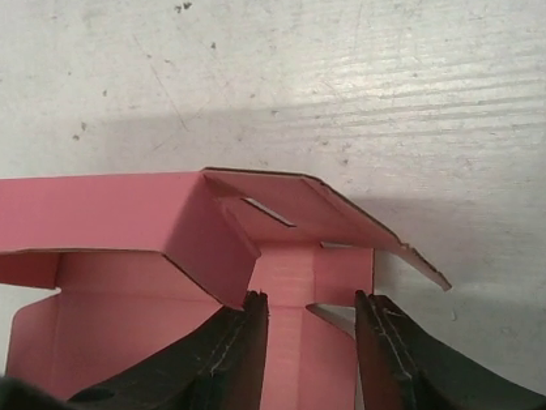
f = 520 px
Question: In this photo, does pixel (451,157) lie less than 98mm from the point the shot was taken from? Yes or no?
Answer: No.

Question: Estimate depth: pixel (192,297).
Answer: 203mm.

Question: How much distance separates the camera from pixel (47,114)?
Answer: 249mm.

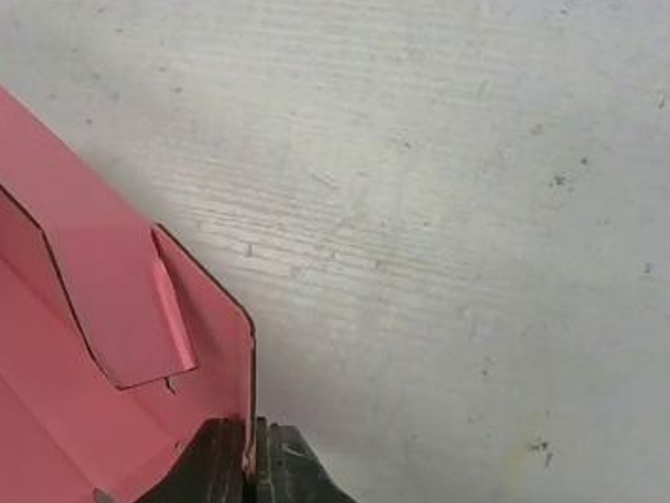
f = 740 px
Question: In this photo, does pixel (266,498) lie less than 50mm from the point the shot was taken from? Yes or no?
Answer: No.

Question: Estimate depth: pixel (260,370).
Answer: 243mm.

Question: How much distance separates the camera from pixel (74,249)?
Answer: 139mm.

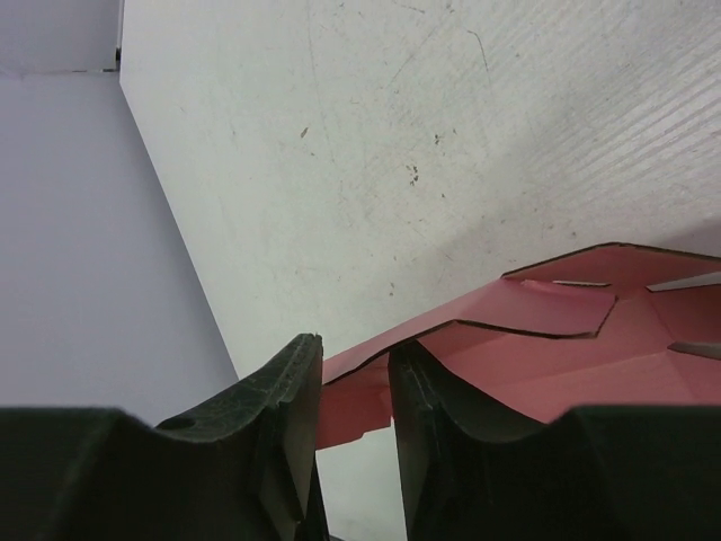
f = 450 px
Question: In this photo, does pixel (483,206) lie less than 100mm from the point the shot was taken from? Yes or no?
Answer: No.

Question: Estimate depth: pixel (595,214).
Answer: 171mm.

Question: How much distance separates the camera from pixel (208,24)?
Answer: 389mm.

